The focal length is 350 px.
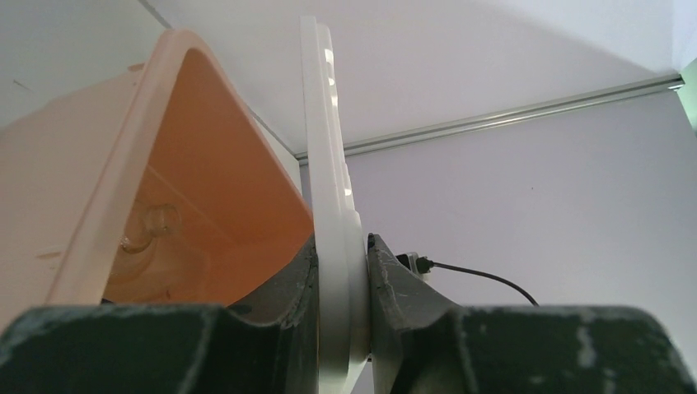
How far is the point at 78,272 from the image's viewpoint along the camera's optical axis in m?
0.12

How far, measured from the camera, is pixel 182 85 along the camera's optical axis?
231mm

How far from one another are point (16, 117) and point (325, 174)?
0.840 feet

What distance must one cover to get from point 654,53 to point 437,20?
53.0 cm

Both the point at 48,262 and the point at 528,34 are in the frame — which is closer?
the point at 48,262

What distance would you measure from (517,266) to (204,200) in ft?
2.38

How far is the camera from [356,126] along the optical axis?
0.84 meters

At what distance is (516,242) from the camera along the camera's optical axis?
82.3 centimetres

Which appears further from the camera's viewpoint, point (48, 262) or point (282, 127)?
point (282, 127)

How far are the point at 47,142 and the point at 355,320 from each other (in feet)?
0.68

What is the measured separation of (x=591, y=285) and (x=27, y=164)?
3.102 ft

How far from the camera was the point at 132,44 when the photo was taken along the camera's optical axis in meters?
0.38

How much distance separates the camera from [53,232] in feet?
0.48

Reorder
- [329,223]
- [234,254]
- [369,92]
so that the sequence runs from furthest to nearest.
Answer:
[369,92]
[234,254]
[329,223]

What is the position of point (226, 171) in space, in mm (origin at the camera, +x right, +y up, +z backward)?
(-107, 23, -313)

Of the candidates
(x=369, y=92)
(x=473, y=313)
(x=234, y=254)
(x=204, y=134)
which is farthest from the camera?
(x=369, y=92)

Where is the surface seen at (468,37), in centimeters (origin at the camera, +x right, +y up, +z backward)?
(20.2, 27.0, -59.4)

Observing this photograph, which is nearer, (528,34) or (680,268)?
(528,34)

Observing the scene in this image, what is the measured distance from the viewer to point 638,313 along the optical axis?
0.03 meters

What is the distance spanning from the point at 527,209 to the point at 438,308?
0.86 meters

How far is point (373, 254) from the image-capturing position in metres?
0.12

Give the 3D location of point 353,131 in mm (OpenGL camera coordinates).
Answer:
(13, 161, -865)

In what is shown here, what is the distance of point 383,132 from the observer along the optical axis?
89.8 centimetres
